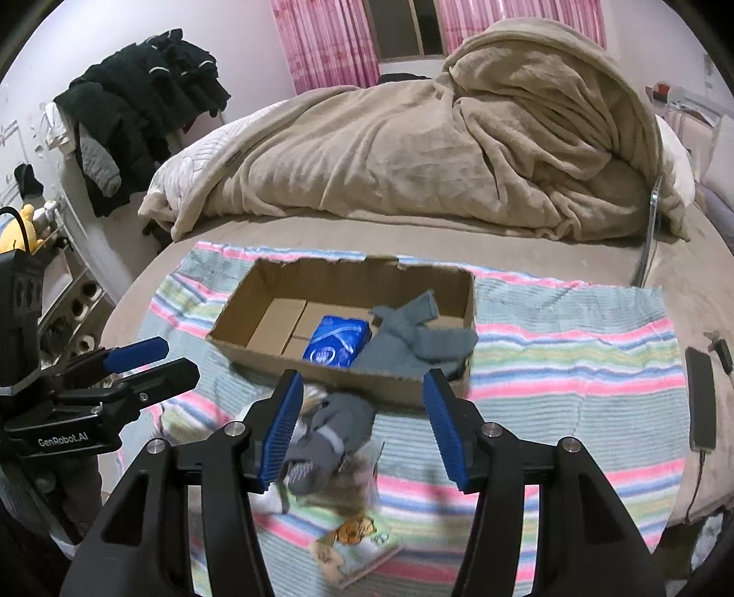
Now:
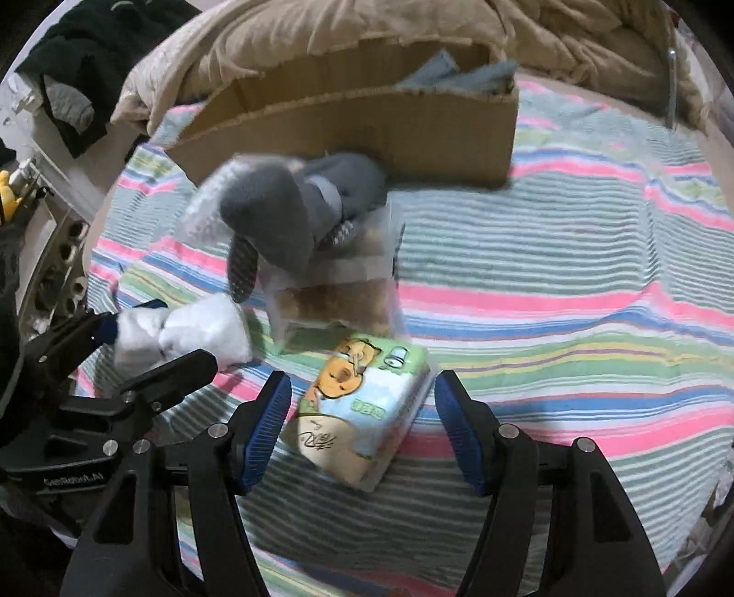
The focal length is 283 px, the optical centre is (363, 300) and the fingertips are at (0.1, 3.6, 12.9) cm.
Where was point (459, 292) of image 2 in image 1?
[414, 484]
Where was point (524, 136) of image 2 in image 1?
[487, 354]
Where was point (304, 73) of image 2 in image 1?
[317, 272]
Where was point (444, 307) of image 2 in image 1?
[403, 491]
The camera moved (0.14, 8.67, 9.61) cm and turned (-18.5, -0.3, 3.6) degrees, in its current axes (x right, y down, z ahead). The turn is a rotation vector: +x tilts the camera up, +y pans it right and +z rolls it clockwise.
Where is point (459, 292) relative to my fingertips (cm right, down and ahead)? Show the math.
In image 1: (414, 484)
Lens distortion: too large to triangulate
Depth by eye ≈ 14.4 cm
Right of the camera ≈ 5.1 cm
Down from the camera ≈ -0.4 cm
Offset = (right, down, depth) - fingertips = (5.1, -0.4, 14.4) - (0.1, 3.6, 12.9) = (5.0, -4.0, 1.5) cm
Between the fingers? no
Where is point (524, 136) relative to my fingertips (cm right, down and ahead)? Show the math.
In image 1: (487, 354)
Lens distortion: too large to triangulate
Depth by eye ≈ 16.5 cm
Right of the camera ≈ 12.4 cm
Down from the camera ≈ -12.6 cm
Offset = (right, down, depth) - fingertips = (12.4, -12.6, 16.5) - (0.1, 3.6, 12.9) = (12.3, -16.2, 3.6) cm
Between the fingers? no
